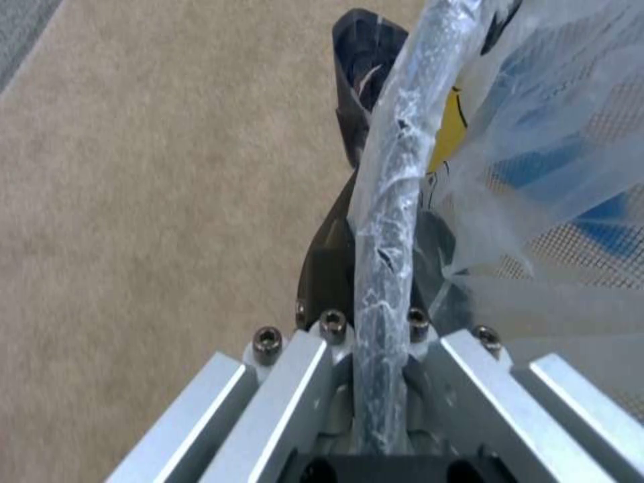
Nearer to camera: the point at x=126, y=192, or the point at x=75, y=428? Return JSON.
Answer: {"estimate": "point at x=75, y=428"}
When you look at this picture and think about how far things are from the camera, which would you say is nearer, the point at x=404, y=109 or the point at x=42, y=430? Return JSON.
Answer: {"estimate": "point at x=404, y=109"}
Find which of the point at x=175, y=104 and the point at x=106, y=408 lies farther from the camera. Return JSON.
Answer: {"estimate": "point at x=175, y=104"}
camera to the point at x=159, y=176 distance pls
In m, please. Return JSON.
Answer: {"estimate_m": 0.478}
